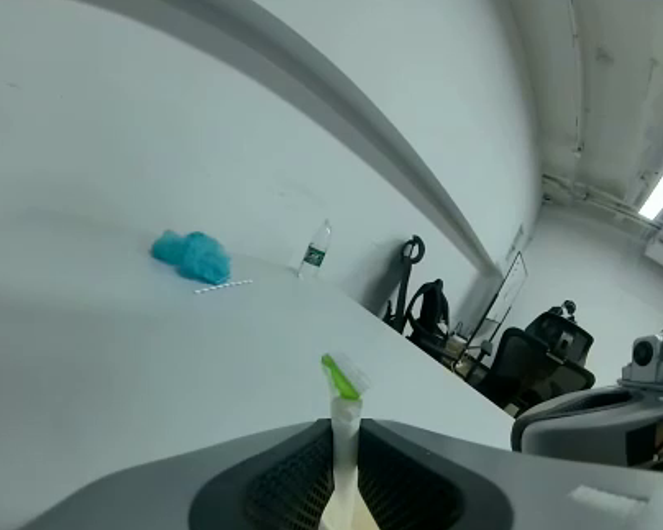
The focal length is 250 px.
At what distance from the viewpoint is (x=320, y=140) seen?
98.7cm

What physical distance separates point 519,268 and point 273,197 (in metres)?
3.153

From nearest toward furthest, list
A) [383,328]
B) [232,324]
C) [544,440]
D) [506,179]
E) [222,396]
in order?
[544,440] → [222,396] → [232,324] → [383,328] → [506,179]

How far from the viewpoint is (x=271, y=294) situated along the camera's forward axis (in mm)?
580

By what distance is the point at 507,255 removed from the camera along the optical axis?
2.971 m

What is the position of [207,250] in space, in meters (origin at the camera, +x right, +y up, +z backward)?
(-0.257, 0.036, -0.493)

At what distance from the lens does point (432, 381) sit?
1.584 feet

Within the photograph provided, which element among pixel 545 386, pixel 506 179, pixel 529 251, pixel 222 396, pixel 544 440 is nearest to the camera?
pixel 544 440

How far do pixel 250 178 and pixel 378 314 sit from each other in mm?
1261

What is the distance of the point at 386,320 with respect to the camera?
1.514 m

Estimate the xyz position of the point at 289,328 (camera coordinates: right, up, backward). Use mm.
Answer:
(-80, -119, -451)

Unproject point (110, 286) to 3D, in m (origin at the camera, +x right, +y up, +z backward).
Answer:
(-0.341, -0.020, -0.312)

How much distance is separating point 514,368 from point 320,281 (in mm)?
1035

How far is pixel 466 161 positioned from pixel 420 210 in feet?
1.465

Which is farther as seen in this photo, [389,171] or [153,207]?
[389,171]

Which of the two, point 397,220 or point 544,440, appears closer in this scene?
point 544,440

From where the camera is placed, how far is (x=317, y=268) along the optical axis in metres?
0.845

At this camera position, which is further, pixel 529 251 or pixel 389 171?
pixel 529 251

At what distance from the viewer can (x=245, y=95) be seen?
0.754 metres

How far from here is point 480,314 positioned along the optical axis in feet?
11.419

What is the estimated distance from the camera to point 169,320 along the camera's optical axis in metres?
0.310

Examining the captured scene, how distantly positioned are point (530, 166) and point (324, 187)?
9.082 ft

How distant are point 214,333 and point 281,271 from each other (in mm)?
496
